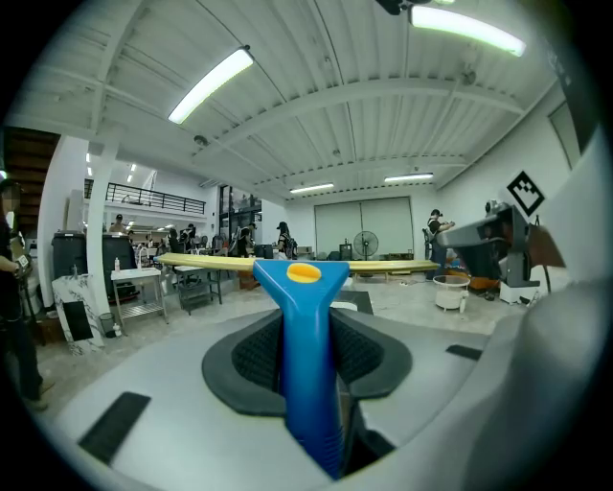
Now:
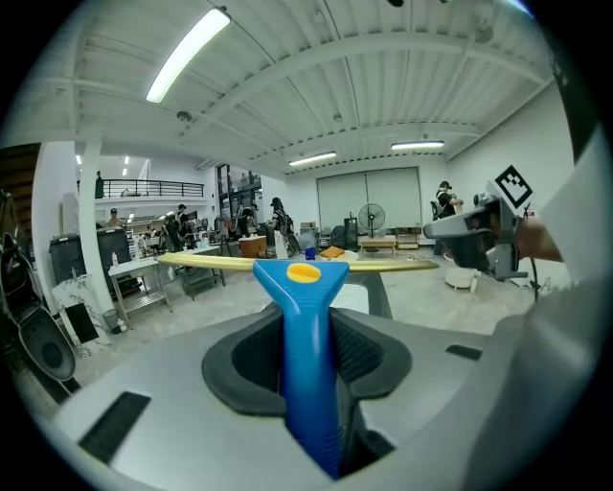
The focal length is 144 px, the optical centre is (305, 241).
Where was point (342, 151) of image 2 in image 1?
[339, 182]
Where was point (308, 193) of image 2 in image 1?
[306, 218]
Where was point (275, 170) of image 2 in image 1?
[276, 195]
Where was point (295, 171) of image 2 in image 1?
[295, 197]
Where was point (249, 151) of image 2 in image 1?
[254, 176]
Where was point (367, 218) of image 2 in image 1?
[361, 244]
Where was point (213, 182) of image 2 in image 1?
[214, 201]
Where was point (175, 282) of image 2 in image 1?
[173, 295]
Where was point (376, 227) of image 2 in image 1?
[370, 253]
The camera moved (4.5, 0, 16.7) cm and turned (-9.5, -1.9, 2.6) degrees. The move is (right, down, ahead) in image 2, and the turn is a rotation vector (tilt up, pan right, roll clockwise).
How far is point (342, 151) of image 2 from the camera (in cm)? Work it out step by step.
Same point in image 1: (339, 182)
Lens distortion: too large to triangulate
Estimated depth ≈ 365.4 cm
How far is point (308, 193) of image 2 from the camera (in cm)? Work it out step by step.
Same point in image 1: (306, 218)
Lens distortion: small
With the camera's turn undone = (306, 218) rotated by (9.5, 1.9, -2.6) degrees = (309, 192)
Shift in x = 309 - 308 = 1 px, too small to triangulate
Estimated depth ≈ 519.4 cm
